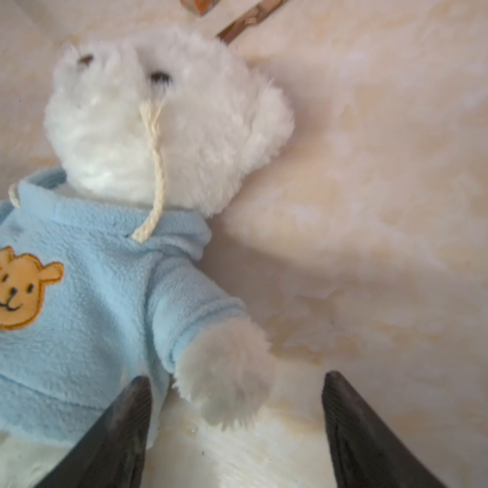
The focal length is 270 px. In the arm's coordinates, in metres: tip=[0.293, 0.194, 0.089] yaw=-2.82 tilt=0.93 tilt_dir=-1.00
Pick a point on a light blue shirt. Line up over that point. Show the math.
Light blue shirt: pixel (131, 303)
Going straight down, the gripper lands at: (246, 384)
Gap right in the image ≈ -0.051 m
Gap up in the image ≈ 0.032 m
Image right, in the arm's axes = (cos(yaw), sin(yaw)) = (cos(-2.82), sin(-2.82)) = (-0.949, -0.316)
Image up, in the arm's axes = (-sin(yaw), cos(yaw)) = (0.316, -0.949)
Move = gap right * image right + gap up * image up = -0.051 * (-0.949, -0.316) + 0.032 * (0.316, -0.949) = (0.059, -0.014) m
Goal = tip + move = (0.293, 0.194) + (0.059, -0.014) = (0.352, 0.180) m
Length of the move = sqrt(0.059^2 + (-0.014)^2) = 0.061 m
Lined up to begin with (within 0.02 m)? 0.061 >= 0.02, so no
